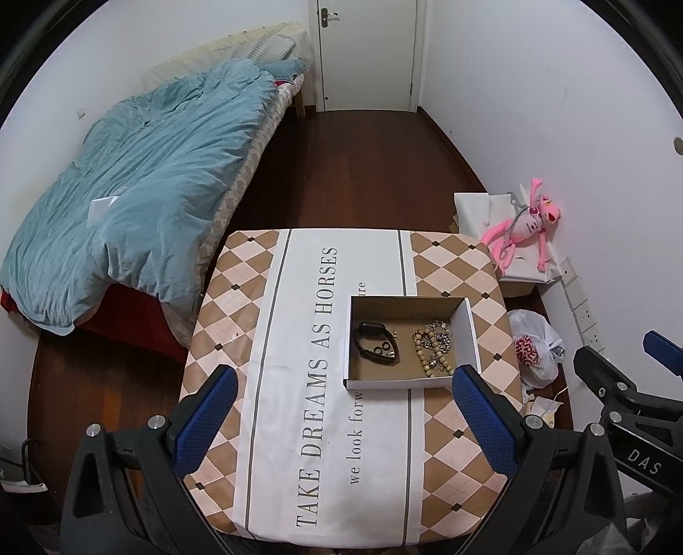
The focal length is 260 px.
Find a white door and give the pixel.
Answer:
(366, 51)

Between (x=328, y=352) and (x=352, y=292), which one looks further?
(x=352, y=292)

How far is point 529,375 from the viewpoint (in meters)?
0.67

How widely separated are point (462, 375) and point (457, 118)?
1.83 m

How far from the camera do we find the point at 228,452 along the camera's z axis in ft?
1.01

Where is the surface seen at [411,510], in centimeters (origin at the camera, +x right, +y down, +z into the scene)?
(9.7, 30.8, 26.0)

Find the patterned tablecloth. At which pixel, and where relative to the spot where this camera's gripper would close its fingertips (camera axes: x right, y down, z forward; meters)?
[298, 340], offset (-0.069, 0.045, 0.277)

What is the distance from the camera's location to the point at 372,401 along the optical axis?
1.159ft

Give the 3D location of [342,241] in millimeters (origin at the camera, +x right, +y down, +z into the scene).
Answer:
(0, -96, 515)

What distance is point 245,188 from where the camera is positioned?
716 millimetres

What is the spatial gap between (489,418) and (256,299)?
0.43 meters

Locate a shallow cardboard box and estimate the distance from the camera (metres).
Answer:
(467, 329), 0.343 metres

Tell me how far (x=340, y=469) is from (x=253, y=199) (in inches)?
52.38

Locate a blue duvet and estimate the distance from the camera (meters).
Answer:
(141, 193), 0.399 meters

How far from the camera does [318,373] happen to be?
37.8 cm

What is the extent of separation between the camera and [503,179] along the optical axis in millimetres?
1004

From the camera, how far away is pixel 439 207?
1.25m

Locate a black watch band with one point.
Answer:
[375,343]

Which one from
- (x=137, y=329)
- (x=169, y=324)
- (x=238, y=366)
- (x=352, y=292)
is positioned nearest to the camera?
(x=238, y=366)

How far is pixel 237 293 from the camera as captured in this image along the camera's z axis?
1.495 feet

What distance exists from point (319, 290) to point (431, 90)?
2.12 m
